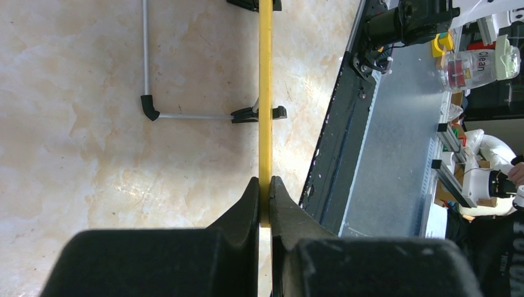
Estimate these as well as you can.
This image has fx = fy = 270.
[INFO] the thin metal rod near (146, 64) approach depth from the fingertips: 5.9 in
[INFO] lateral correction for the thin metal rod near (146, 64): Left
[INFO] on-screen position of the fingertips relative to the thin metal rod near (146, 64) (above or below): Below
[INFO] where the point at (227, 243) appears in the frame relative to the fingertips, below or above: Below
